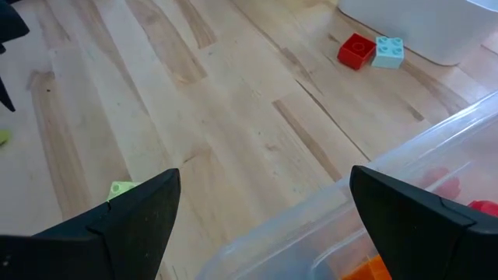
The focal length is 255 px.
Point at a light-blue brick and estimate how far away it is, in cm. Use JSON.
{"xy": [388, 52], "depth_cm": 30.1}
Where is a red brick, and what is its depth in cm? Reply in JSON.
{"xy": [358, 51], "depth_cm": 30.2}
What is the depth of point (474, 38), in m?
0.267
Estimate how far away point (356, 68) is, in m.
0.312
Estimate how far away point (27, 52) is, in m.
0.369
